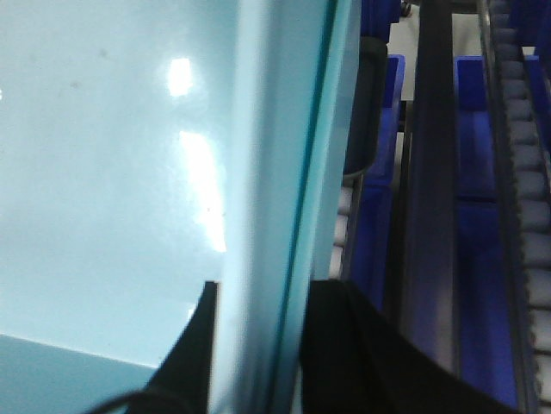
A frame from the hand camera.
Input: Which is nearer to the camera, would you say: the spot at <493, 21> or the spot at <294, 48>?
Output: The spot at <294, 48>
Input: What's the range from the camera to the spot at <83, 88>?
Output: Around 20.8 centimeters
Input: Of the spot at <219, 102> and the spot at <43, 228>, which lies nearer to the camera?
Output: The spot at <219, 102>
Input: Tell me the distance between the camera and the spot at <172, 116>.
Output: Around 19.1 centimeters
